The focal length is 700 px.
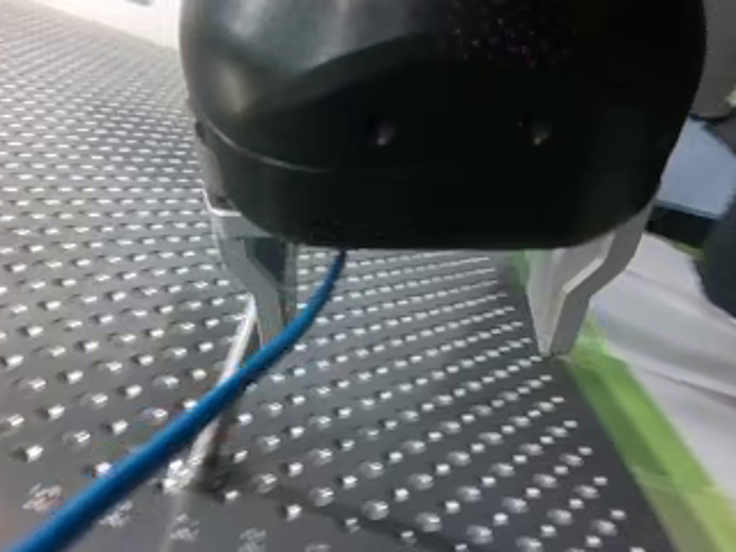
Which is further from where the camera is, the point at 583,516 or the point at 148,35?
the point at 148,35

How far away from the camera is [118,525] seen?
0.630 feet

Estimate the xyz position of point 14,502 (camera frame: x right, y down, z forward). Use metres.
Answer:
(-0.095, 0.061, 0.186)

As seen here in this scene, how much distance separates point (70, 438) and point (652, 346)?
41.4 cm

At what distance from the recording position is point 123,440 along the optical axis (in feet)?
0.726

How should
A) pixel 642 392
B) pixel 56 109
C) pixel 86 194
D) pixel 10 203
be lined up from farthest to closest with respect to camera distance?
pixel 56 109, pixel 642 392, pixel 86 194, pixel 10 203

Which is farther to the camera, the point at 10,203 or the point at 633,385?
the point at 633,385

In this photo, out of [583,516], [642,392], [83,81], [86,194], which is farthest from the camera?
[83,81]

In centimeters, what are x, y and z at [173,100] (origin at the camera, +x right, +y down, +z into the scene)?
(-16.4, -14.8, 59.4)

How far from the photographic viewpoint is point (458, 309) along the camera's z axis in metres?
0.417

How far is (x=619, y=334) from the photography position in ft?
1.628

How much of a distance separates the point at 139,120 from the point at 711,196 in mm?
781

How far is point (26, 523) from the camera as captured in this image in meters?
0.182

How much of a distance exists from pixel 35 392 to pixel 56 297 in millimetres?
61

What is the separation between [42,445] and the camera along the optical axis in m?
0.207

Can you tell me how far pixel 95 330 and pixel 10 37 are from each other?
426 millimetres

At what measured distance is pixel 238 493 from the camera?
8.64 inches

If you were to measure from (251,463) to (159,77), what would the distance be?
504mm

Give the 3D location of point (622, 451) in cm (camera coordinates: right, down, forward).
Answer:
(12.2, 8.5, 33.5)

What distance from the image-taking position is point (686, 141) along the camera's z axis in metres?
1.163

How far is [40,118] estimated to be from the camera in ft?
1.460

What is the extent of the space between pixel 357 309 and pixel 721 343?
400 mm

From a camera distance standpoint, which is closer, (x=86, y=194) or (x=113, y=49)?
(x=86, y=194)
